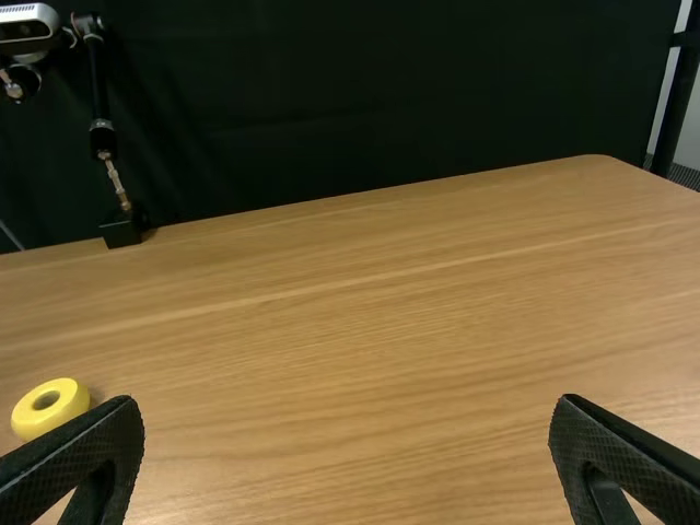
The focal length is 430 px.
what is distance of the point at (500, 34) to the camera
Answer in a sentence. From the viewpoint of this photo, the point at (500, 34) is 661 mm away.
What distance is the point at (141, 34) from the camera at? Answer in a sentence. The point at (141, 34) is at a depth of 619 mm.
Is the camera closer to the point at (566, 430) than to the point at (364, 30)? Write 1 for yes and 0 for no. 1
Estimate the real-world distance between the point at (364, 30) and the point at (375, 287). Answer in a sentence. The Euclidean distance from the point at (364, 30) to the point at (375, 287) measures 443 mm.
How far is the point at (375, 287) from me, looking through this camera? Answer in a sentence. Along the camera's viewing axis, the point at (375, 287) is 412 mm out.
How far is the point at (277, 102) away from the point at (500, 34)? Answer in a sentence. The vector from the point at (277, 102) to the point at (500, 34) has a length of 367 mm.
